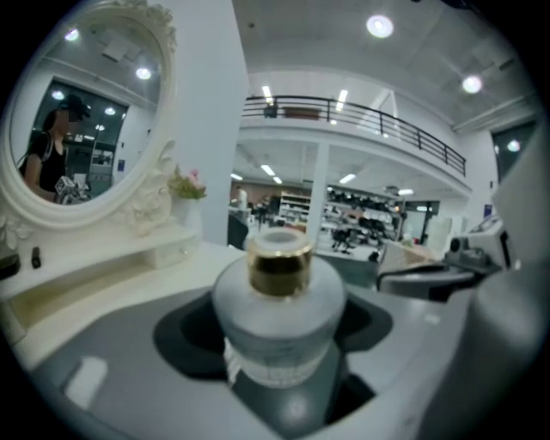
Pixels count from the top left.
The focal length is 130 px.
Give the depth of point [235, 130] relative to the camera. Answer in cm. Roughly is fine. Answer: Point [235, 130] sits about 83 cm away.
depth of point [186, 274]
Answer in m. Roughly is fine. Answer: The depth is 0.31 m.
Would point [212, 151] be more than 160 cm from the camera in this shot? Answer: no
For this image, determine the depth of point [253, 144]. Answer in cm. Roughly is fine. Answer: Roughly 299 cm.
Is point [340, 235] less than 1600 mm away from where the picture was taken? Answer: no
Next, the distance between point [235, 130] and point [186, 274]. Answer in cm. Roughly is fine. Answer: I'd say 97 cm.
